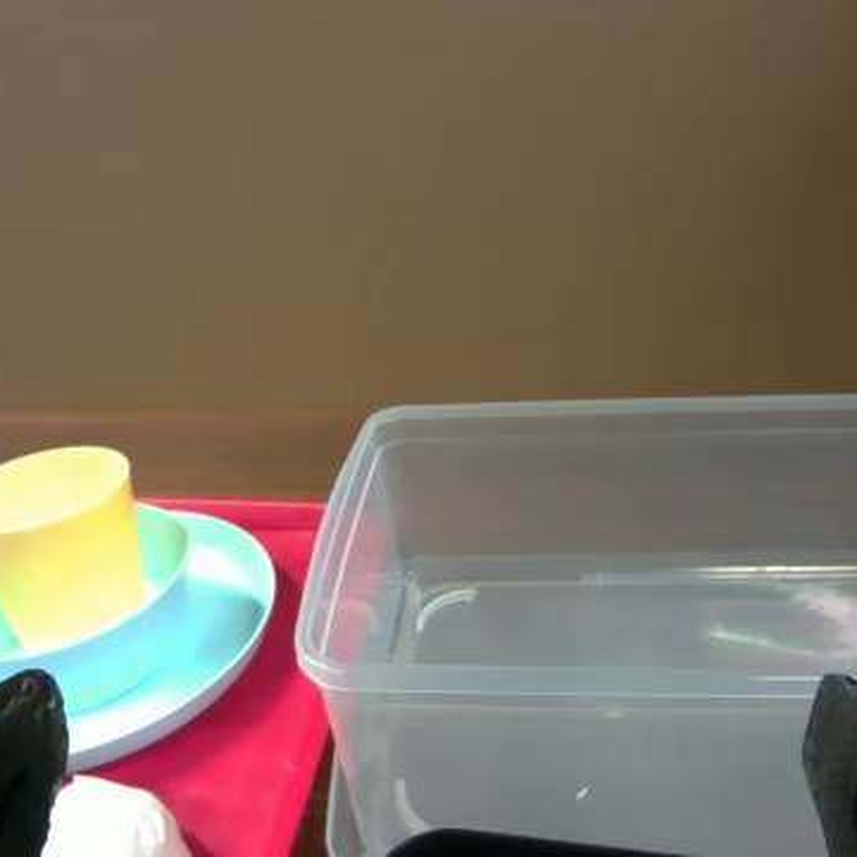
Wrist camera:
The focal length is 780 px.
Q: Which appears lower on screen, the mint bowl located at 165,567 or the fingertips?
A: The fingertips.
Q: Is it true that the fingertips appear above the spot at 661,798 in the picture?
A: Yes.
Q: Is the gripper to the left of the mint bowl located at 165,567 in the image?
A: No.
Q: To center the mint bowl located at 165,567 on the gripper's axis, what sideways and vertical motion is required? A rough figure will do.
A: 13 centimetres to the left; 15 centimetres down.
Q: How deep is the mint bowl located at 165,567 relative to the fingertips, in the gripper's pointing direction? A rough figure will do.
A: 24 centimetres.
